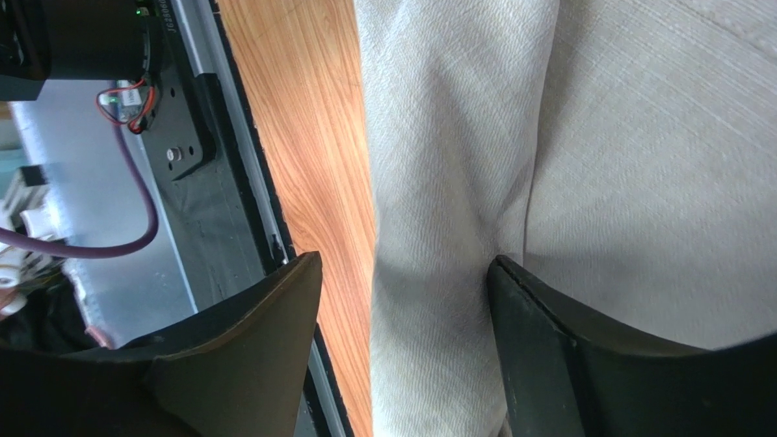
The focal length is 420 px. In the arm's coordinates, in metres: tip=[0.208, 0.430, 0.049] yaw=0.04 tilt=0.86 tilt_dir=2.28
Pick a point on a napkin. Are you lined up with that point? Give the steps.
Napkin: pixel (629, 127)
Where the gripper would land if lowered straight down: (402, 261)
Offset right in the picture ~ 0.064 m
Offset up in the picture ~ 0.046 m
Picture right, in the arm's axes = (cos(yaw), sin(yaw)) = (cos(0.04), sin(0.04)) = (0.999, 0.040)
Picture up, in the arm's axes = (-sin(yaw), cos(yaw)) = (-0.040, 0.999)
Move = offset right * picture right + offset up * picture up = 0.064 * (0.999, 0.040) + 0.046 * (-0.040, 0.999) = (0.062, 0.049) m
Target = tip + move = (0.208, 0.430) + (0.062, 0.049) = (0.270, 0.479) m
Distance to move = sqrt(0.062**2 + 0.049**2) = 0.079 m
Lined up (within 0.02 m)? 0.079 >= 0.02, so no
